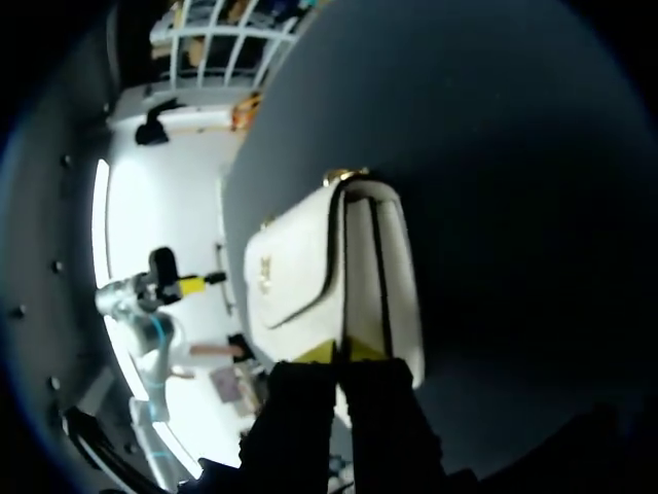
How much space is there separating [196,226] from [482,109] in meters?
2.792

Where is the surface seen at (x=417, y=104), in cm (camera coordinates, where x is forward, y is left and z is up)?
(10.1, -4.6, 9.0)

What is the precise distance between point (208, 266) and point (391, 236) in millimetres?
2678

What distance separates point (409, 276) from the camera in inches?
5.08

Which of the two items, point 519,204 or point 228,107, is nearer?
point 519,204

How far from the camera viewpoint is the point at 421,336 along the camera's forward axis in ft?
0.411

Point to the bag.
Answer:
(309, 279)

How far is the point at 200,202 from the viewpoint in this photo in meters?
2.236

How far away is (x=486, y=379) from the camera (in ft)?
0.291

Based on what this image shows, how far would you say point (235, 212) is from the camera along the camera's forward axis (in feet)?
2.002

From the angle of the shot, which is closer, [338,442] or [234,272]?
[338,442]

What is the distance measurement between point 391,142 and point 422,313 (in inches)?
4.34

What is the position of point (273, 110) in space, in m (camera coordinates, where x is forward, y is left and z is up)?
(0.281, 0.105, 0.232)

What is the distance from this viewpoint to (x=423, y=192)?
0.114 meters

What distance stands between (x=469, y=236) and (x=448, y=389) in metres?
0.098

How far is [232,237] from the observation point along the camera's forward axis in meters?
0.724

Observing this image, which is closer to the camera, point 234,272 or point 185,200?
point 234,272

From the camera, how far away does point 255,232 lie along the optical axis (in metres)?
0.423
